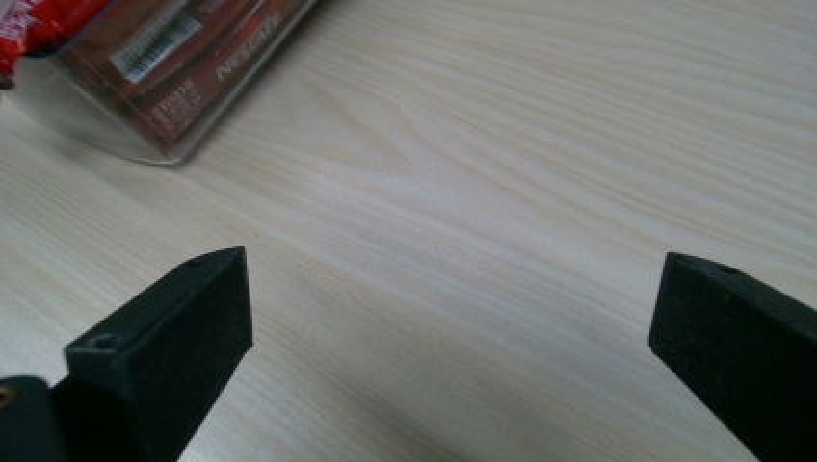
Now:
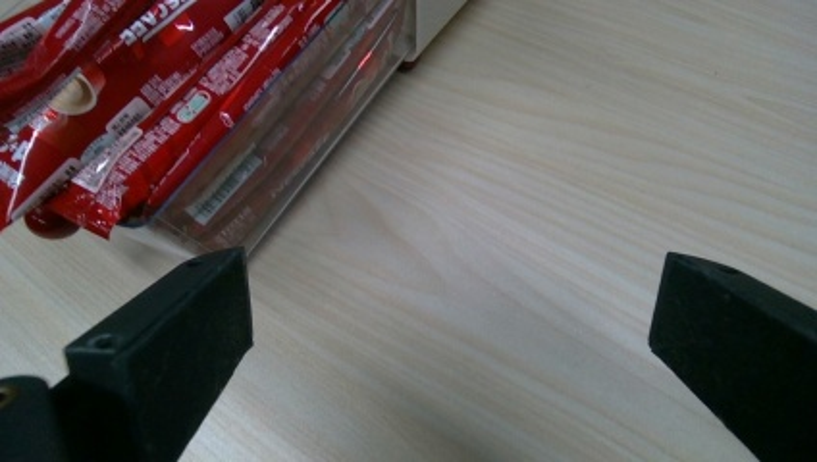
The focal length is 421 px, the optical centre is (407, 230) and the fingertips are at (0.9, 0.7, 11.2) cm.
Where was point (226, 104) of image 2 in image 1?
out of view
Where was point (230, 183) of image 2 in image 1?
[163, 42]
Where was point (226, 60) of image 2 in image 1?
out of view
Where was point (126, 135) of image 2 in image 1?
out of view
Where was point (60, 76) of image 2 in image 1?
out of view
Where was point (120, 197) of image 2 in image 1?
[25, 27]
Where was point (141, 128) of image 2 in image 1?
out of view
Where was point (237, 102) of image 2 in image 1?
out of view
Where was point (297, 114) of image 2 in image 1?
out of view
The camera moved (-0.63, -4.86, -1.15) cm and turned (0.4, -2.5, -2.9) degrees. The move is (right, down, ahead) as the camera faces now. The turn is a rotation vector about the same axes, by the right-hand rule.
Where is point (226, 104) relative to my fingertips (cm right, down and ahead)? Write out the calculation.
Same point in image 1: out of view, so can't triangulate
Depth ~ 14.1 cm
Right of the camera = (x - centre x) * depth / focal length = (226 - 407) * 14.1 / 421 = -6.1 cm
Down from the camera = (y - centre y) * depth / focal length = (104 - 230) * 14.1 / 421 = -4.2 cm
Offset = (right, down, depth) - fingertips = (-6.1, -4.2, 14.1) - (0.9, 0.7, 11.2) = (-7.0, -4.9, 2.9) cm
If I closed now, would that point be between the fingertips? no
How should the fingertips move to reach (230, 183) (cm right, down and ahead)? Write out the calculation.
Same point in image 1: (163, 42)
Lens distortion: small
Without the rotation = (163, 42) rotated by (-0.4, 2.5, 2.9) degrees = (197, 39)
Shift in y = 39 - 183 = -144 px
Pixels from centre = 39 - 230 = -191 px
Depth = (focal length * move down - pixels from centre * move ahead) / shift = (421 * (-4.86) - (-191) * (-1.15)) / (-144) = (-2046.06 - 219.65) / (-144) = -2265.71 / (-144) = 15.7 cm
Right of the camera = (x - centre x) * depth / focal length = (230 - 407) * 15.7 / 421 = -6.6 cm
Down from the camera = (y - centre y) * depth / focal length = (183 - 230) * 15.7 / 421 = -1.8 cm
Offset = (right, down, depth) - fingertips = (-6.6, -1.8, 15.7) - (0.9, 0.7, 11.2) = (-7.5, -2.5, 4.5) cm
If I closed now, would that point be between the fingertips? no
